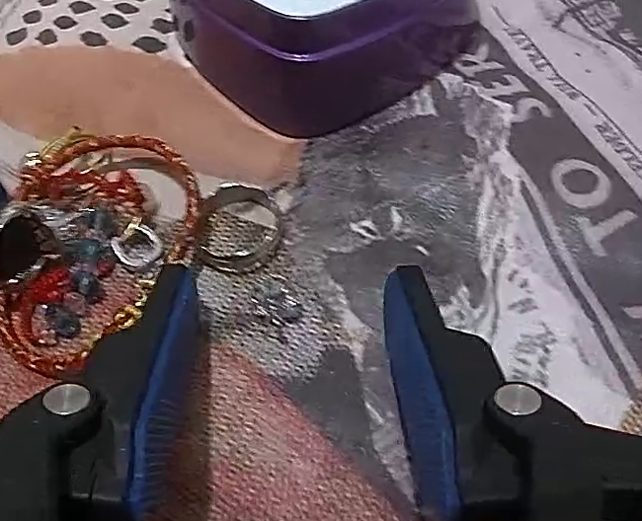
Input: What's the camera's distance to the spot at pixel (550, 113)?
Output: 15.7 centimeters
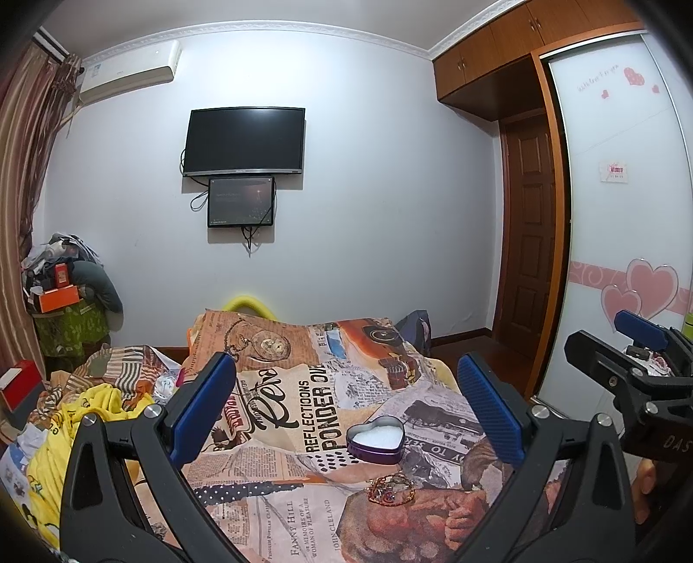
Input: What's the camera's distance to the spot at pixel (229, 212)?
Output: 137.7 centimeters
